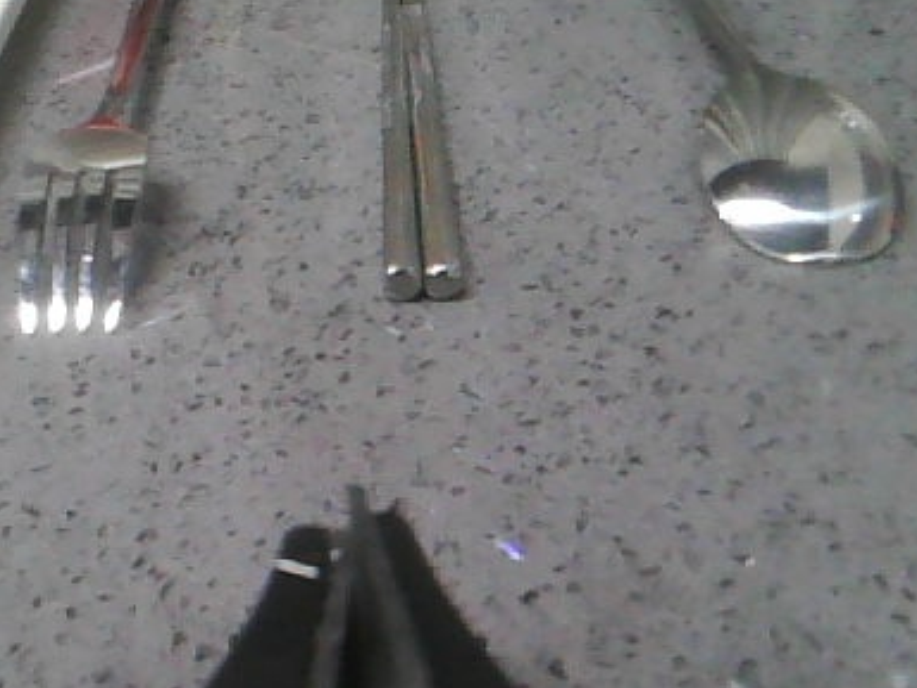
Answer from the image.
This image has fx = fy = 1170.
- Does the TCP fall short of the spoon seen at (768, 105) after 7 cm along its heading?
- yes
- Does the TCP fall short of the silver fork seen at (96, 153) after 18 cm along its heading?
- no
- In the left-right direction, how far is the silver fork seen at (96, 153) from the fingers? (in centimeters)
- 5.1 cm left
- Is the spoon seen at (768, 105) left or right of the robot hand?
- right
